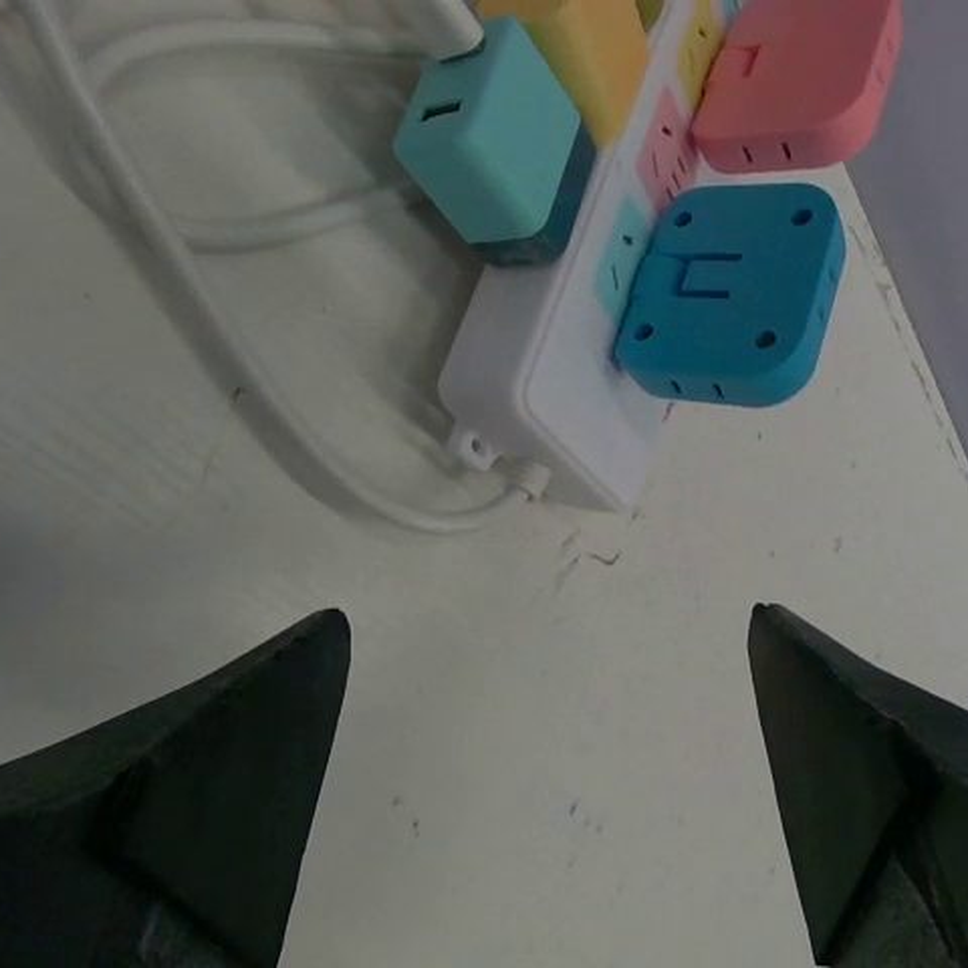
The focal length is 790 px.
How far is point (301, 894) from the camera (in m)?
0.205
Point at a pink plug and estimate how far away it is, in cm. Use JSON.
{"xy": [803, 71], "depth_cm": 23.5}
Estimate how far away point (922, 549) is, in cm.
50.6
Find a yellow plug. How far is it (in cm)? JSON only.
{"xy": [591, 41], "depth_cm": 19.2}
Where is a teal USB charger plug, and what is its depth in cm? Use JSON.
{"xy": [493, 142], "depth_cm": 17.3}
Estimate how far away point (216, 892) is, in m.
0.095
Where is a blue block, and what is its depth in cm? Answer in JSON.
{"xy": [745, 263], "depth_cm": 21.6}
